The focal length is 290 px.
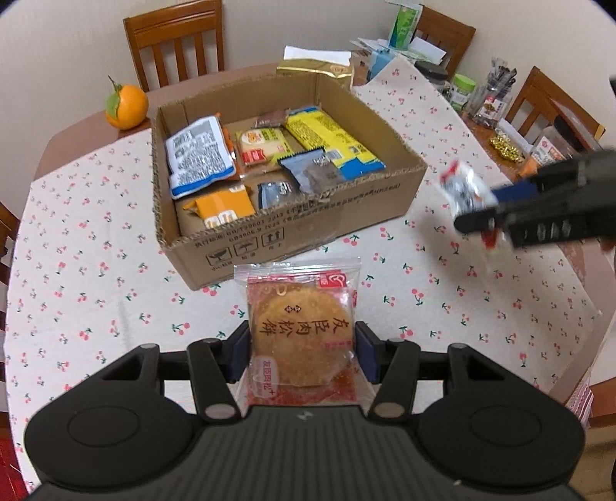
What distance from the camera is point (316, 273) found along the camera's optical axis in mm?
155

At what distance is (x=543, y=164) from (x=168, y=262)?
0.568 metres

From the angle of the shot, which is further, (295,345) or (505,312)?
(505,312)

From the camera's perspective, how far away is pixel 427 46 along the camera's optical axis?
40.96 inches

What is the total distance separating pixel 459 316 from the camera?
263 mm

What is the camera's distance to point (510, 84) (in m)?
0.380

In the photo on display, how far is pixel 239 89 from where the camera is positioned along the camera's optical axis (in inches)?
13.82

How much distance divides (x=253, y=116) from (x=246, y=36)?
37.50 inches

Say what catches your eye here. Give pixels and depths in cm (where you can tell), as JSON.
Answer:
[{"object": "cherry-print tablecloth", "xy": [96, 293], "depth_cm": 25.0}, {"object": "orange", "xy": [127, 106], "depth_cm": 35.9}, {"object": "clear-wrapped round pastry", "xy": [299, 330]}, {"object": "cardboard box", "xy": [293, 227], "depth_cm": 24.5}]

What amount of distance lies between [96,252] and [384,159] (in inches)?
14.24

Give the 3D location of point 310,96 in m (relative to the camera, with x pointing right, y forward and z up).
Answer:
(0.009, 0.406, 0.259)

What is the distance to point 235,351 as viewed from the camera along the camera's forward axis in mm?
105

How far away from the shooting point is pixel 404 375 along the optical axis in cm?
7.6

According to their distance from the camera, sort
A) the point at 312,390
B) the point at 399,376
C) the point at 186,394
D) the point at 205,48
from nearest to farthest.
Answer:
the point at 399,376, the point at 312,390, the point at 186,394, the point at 205,48

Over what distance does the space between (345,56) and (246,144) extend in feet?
1.050

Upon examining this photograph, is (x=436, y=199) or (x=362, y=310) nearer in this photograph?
(x=362, y=310)

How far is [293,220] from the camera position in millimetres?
236

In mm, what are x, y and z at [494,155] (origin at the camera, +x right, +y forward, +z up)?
(357, 429, 195)
